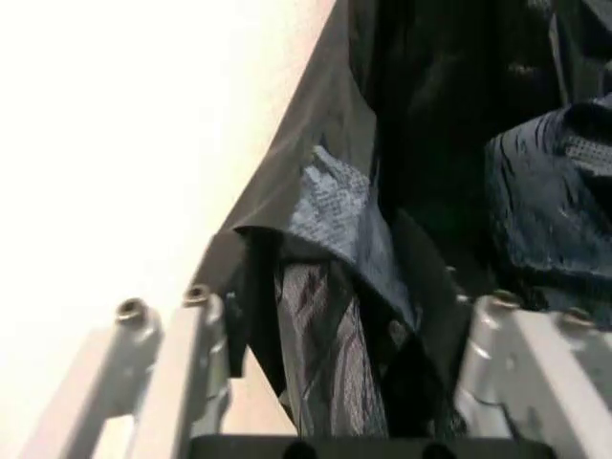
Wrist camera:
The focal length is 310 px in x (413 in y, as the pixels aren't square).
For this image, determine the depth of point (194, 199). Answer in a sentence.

Along the camera's viewing axis, point (194, 199) is 20.4 centimetres out.

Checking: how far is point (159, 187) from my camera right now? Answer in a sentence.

The estimated depth of point (159, 187) from the camera is 20.1 centimetres.

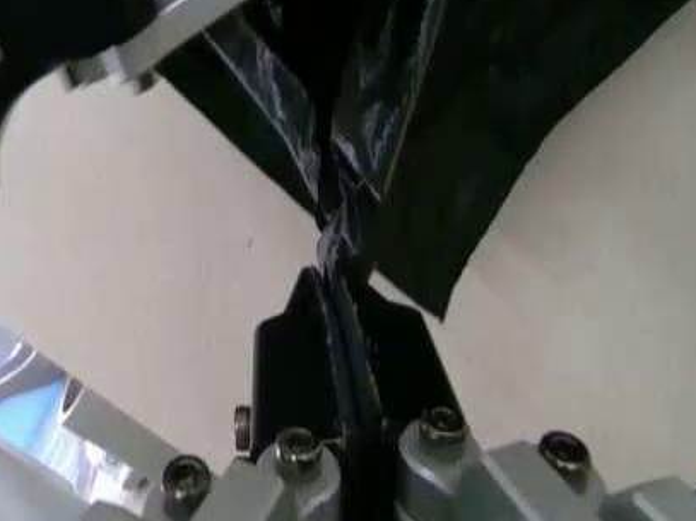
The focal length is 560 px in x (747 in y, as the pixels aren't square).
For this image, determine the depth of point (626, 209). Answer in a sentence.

Along the camera's viewing axis, point (626, 209) is 39.3 centimetres out.

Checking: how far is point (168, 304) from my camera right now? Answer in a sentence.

The estimated depth of point (168, 304) from the camera is 49.1 centimetres.

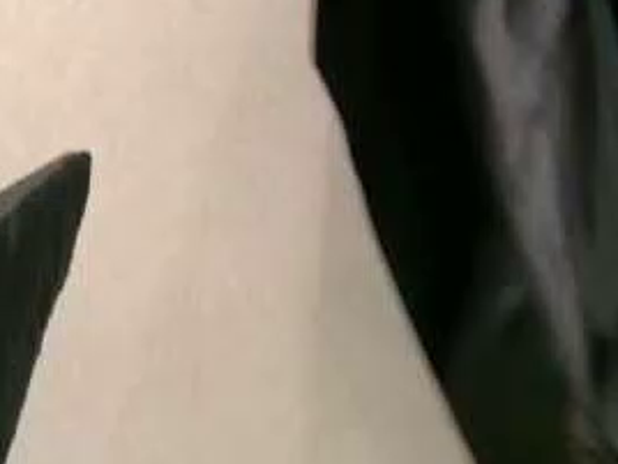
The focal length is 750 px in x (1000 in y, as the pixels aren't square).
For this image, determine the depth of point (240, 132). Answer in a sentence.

Along the camera's viewing axis, point (240, 132) is 27.4 centimetres out.

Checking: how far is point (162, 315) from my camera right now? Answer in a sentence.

The estimated depth of point (162, 315) from the camera is 30.5 centimetres.

